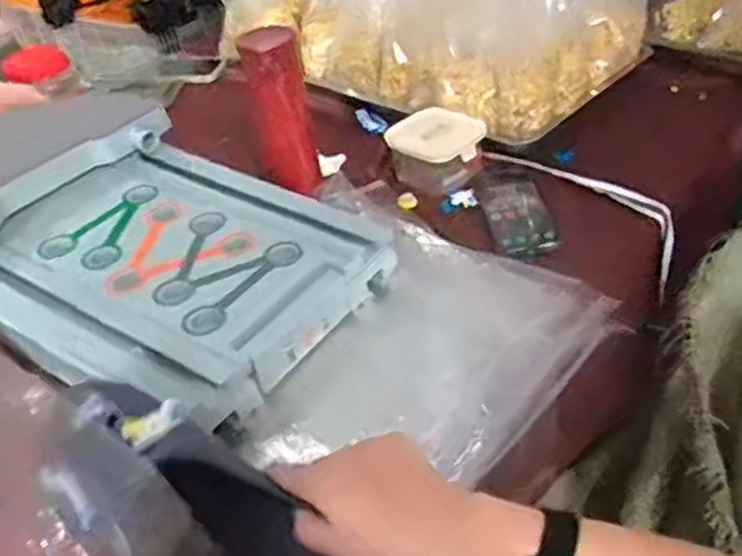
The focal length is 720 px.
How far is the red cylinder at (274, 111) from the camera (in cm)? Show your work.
Edges: (263, 27), (300, 194)
Real size ≈ 20.0 cm
Size in pixels = √((300 − 263)² + (194 − 27)²) = 171 px
Depth = focal length × real size / size in pixels = 720 × 20.0 / 171 = 84.2 cm
